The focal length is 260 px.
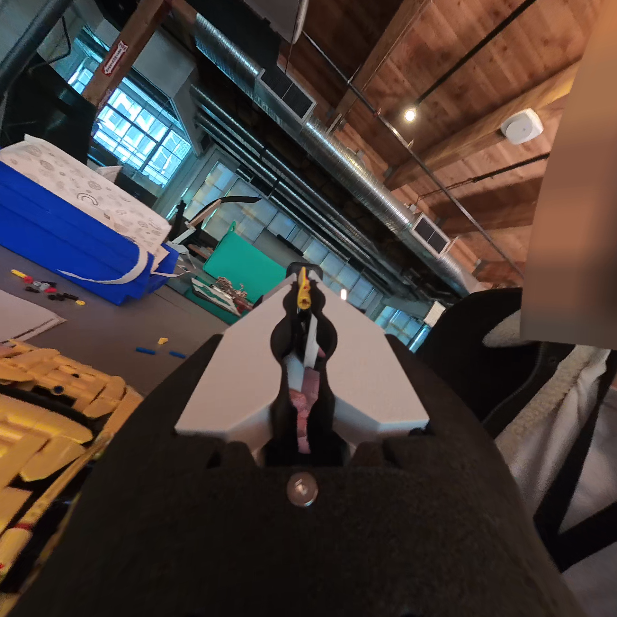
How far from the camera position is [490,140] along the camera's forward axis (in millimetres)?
2434

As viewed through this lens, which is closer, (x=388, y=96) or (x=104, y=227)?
(x=104, y=227)

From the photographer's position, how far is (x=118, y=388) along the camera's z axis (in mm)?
203

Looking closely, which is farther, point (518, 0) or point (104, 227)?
point (518, 0)

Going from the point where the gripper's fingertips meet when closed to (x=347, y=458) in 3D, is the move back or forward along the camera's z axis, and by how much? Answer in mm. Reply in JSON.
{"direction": "forward", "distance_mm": 84}

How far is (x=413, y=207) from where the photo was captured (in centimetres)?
435.5

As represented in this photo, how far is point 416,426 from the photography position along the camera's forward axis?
2.56 inches

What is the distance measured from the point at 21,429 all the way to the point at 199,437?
0.107m

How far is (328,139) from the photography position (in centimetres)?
334.9

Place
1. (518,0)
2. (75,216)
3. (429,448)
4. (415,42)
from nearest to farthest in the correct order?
(429,448) → (75,216) → (518,0) → (415,42)

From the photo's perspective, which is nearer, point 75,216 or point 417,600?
point 417,600

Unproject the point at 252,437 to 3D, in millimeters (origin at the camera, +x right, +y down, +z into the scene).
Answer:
(-15, 33, 67)

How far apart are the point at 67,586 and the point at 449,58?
11.809ft

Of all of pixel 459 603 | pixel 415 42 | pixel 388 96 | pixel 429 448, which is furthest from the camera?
pixel 388 96

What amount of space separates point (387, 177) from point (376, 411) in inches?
193.78

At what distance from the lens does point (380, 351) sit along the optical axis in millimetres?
88

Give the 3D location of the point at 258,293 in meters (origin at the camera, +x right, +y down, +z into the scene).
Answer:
(-0.273, -0.080, 1.424)

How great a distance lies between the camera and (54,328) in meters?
0.279

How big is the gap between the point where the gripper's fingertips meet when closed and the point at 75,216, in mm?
407

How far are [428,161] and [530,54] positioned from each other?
1.203m

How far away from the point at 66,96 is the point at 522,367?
1.683 metres

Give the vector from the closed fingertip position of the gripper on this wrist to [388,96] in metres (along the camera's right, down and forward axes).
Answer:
(0.963, -2.532, 2.957)

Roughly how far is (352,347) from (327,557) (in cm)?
5.6

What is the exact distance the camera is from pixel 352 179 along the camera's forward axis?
11.839 feet

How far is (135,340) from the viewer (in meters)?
0.358

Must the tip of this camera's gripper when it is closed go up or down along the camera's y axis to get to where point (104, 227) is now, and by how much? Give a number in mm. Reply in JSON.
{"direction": "up", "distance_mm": 103}

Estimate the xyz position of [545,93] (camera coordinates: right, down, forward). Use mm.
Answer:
(1853, -1680, 2024)
